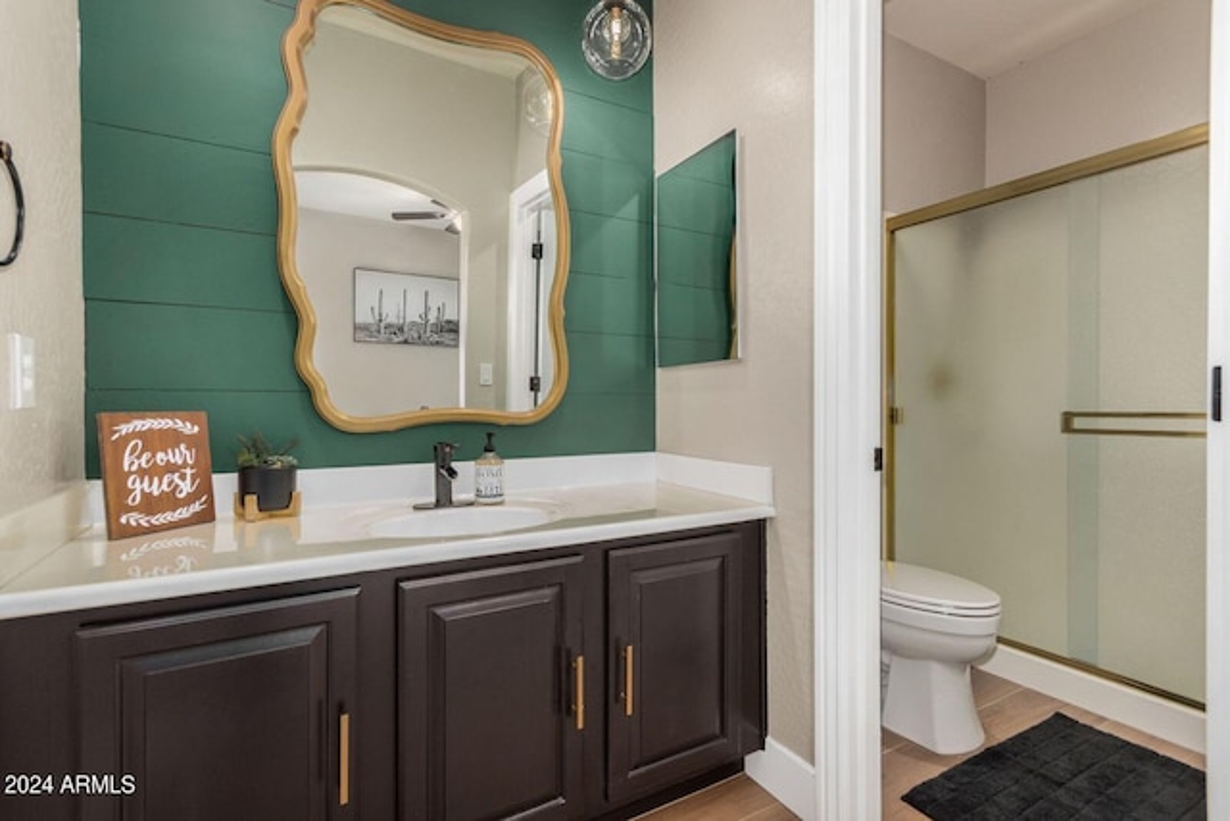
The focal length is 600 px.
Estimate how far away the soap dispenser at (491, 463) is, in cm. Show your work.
Endpoints: (489, 431), (489, 504)
True span: about 20.8 cm
Span in the image = 504 - 431 = 73 px
Distance from the camera = focal length * true span / span in the image = 600 * 20.8 / 73 = 171.0 cm
